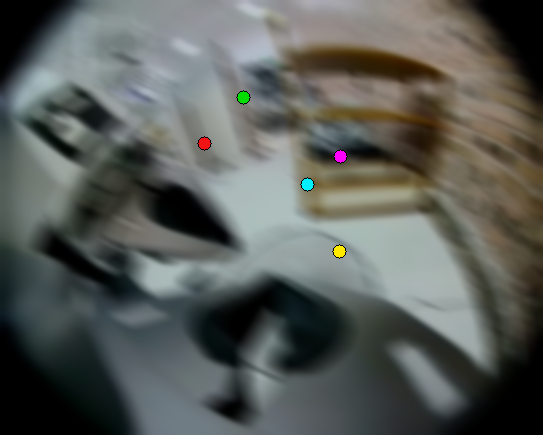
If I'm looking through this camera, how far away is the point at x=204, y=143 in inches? 72.1 in.
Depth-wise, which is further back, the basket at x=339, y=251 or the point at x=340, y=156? The point at x=340, y=156.
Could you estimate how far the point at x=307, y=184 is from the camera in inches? 20.5 in.
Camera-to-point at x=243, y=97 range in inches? 62.1 in.
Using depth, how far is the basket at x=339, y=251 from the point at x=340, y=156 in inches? 39.8 in.
